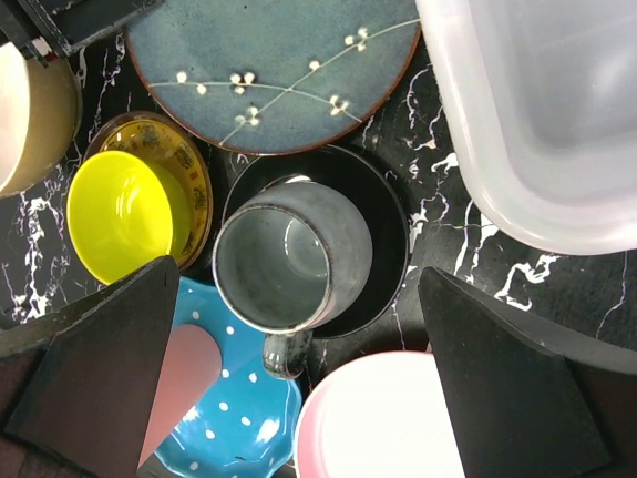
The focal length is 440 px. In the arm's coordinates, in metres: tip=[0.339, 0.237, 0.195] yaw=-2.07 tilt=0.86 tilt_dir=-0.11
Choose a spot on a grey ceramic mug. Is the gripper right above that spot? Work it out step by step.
Grey ceramic mug: at (293, 251)
Going straight down, the gripper lands at: (394, 225)
Gap right in the image ≈ -0.082 m
Gap up in the image ≈ -0.025 m
Image right, in the arm's axes = (cos(yaw), sin(yaw)) = (cos(-2.07), sin(-2.07)) = (-0.479, -0.878)
Image up, in the arm's axes = (-sin(yaw), cos(yaw)) = (0.878, -0.479)
Move = gap right · image right + gap up · image up = -0.082 · (-0.479, -0.878) + (-0.025) · (0.878, -0.479) = (0.017, 0.084) m
New position = tip + move = (0.339, 0.237) + (0.017, 0.084) = (0.356, 0.321) m
Length of the move = √(0.017² + 0.084²) = 0.086 m
Lined up (within 0.02 m)? 0.086 ≥ 0.02, so no
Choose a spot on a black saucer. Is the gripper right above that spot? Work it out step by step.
Black saucer: at (330, 165)
Going straight down, the gripper lands at: (394, 225)
Gap right in the image ≈ -0.045 m
Gap up in the image ≈ 0.041 m
Image right, in the arm's axes = (cos(yaw), sin(yaw)) = (cos(-2.07), sin(-2.07)) = (-0.479, -0.878)
Image up, in the arm's axes = (-sin(yaw), cos(yaw)) = (0.878, -0.479)
Move = gap right · image right + gap up · image up = -0.045 · (-0.479, -0.878) + 0.041 · (0.878, -0.479) = (0.058, 0.020) m
New position = tip + move = (0.339, 0.237) + (0.058, 0.020) = (0.397, 0.257) m
Length of the move = √(0.058² + 0.020²) = 0.061 m
Lined up (within 0.02 m)? 0.061 ≥ 0.02, so no
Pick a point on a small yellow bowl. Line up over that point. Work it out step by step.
Small yellow bowl: at (129, 206)
Going straight down, the gripper lands at: (394, 225)
Gap right in the image ≈ -0.240 m
Gap up in the image ≈ 0.008 m
Image right, in the arm's axes = (cos(yaw), sin(yaw)) = (cos(-2.07), sin(-2.07)) = (-0.479, -0.878)
Image up, in the arm's axes = (-sin(yaw), cos(yaw)) = (0.878, -0.479)
Move = gap right · image right + gap up · image up = -0.240 · (-0.479, -0.878) + 0.008 · (0.878, -0.479) = (0.122, 0.207) m
New position = tip + move = (0.339, 0.237) + (0.122, 0.207) = (0.461, 0.444) m
Length of the move = √(0.122² + 0.207²) = 0.240 m
Lined up before the move (within 0.02 m)? 0.240 ≥ 0.02, so no
